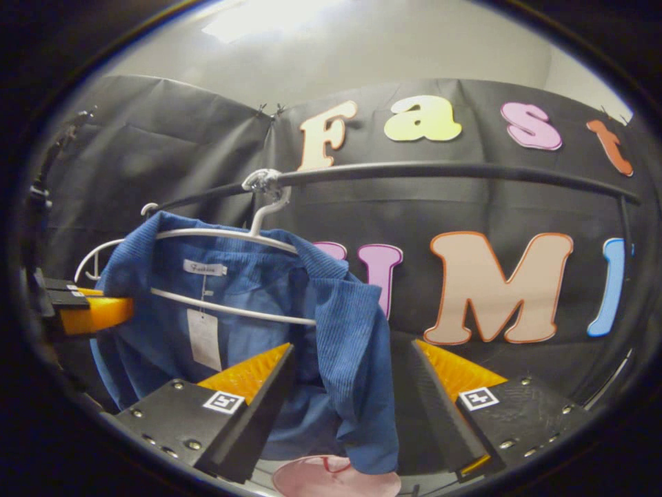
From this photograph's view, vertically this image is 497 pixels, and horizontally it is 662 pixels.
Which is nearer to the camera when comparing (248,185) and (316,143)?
(248,185)

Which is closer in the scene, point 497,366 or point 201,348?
point 201,348

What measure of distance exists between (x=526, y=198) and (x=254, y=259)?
56.7 centimetres

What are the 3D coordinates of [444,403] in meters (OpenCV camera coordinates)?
(0.044, 0.071, 0.058)

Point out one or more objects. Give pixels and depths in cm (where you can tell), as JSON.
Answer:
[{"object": "pale lit wall", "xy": [350, 55]}, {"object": "white hanger", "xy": [233, 235]}, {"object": "black rail", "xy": [447, 171], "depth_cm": 17.3}]

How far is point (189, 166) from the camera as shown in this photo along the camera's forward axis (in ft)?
2.098

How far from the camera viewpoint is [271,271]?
0.725ft

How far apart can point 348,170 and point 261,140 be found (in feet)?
3.046

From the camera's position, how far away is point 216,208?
28.15 inches

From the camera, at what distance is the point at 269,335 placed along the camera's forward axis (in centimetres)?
19.4

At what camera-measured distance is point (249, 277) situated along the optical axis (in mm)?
214

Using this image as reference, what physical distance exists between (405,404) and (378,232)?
552 mm

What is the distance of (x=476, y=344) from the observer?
0.379 meters

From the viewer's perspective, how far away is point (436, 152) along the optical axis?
502 millimetres

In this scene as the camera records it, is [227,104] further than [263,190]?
Yes

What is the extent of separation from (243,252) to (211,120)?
35.73 inches

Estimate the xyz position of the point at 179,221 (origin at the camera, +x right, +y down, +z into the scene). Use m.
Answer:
(-0.163, -0.034, 0.193)

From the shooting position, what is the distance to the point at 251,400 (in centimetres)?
6.9
